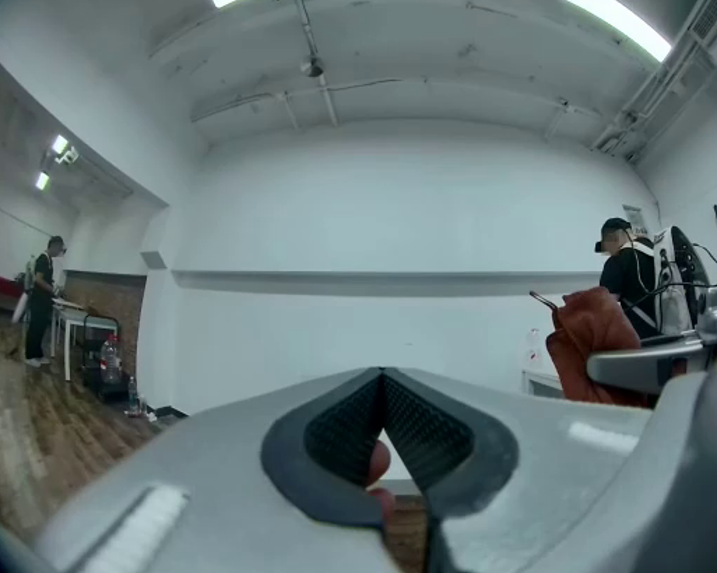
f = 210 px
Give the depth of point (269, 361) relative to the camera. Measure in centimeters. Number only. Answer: 150
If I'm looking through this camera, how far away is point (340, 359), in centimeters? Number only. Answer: 143
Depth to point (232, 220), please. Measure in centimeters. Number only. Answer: 163
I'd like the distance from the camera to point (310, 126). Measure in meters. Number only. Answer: 1.76
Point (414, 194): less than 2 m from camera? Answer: yes
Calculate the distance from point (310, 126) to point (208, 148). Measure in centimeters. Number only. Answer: 131
